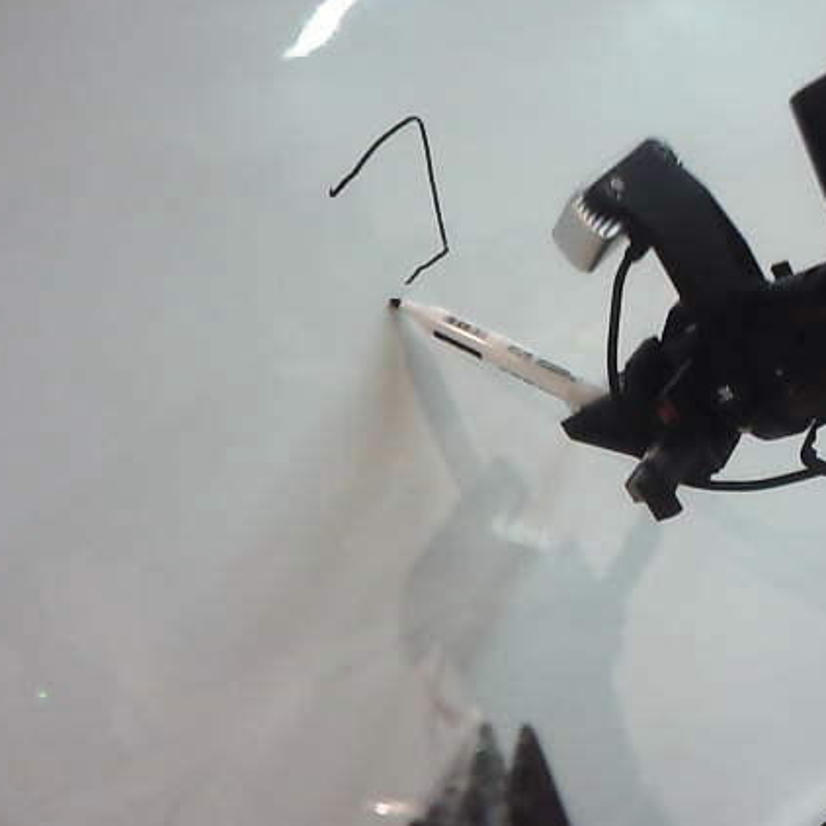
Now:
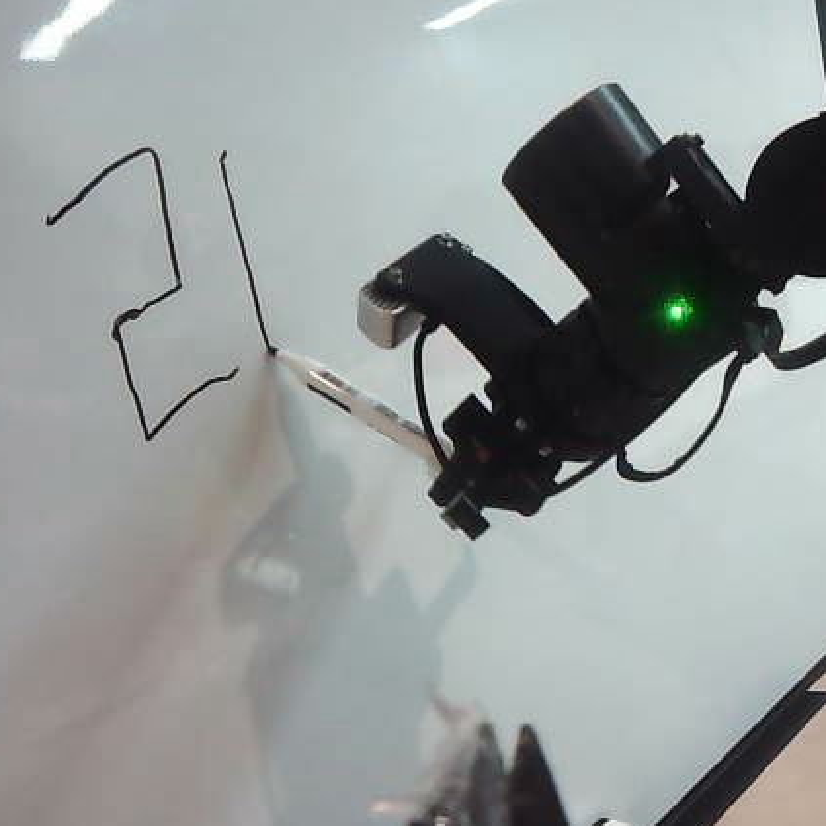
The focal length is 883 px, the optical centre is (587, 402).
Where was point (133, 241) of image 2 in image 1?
[402, 208]
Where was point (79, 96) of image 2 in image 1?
[349, 71]
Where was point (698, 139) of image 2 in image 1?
moved
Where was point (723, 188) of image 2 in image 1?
moved
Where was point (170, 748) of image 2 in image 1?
[450, 688]
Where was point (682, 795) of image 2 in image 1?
out of view
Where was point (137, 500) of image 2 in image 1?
[414, 454]
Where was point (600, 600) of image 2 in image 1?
out of view
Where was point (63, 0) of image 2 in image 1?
out of view
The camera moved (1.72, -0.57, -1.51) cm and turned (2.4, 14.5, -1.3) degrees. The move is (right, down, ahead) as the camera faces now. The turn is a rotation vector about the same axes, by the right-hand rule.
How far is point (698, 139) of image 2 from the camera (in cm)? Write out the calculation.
Same point in image 1: it moved, so can't triangulate
Depth ≈ 35.5 cm
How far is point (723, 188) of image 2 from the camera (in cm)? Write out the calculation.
Same point in image 1: it moved, so can't triangulate
Depth ≈ 33.4 cm
